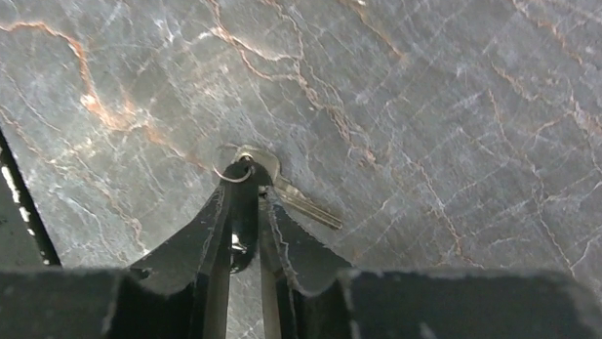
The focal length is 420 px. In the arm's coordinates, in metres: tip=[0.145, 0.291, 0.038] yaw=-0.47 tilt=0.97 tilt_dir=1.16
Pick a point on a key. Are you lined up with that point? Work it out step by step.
Key: at (272, 164)
Going straight down, the gripper lands at: (250, 192)
Offset right in the image ≈ 0.010 m
Offset up in the image ≈ 0.012 m
Image right, in the arm's axes = (cos(yaw), sin(yaw)) = (cos(-0.47), sin(-0.47)) = (0.892, -0.453)
Image up, in the arm's axes = (-sin(yaw), cos(yaw)) = (0.453, 0.892)
Move = offset right × image right + offset up × image up = 0.010 × (0.892, -0.453) + 0.012 × (0.453, 0.892) = (0.014, 0.006) m
Target = tip + move = (0.145, 0.291) + (0.014, 0.006) = (0.159, 0.297) m
Distance to move = √(0.014² + 0.006²) = 0.015 m
Lined up (within 0.02 m)? 0.015 < 0.02, so yes
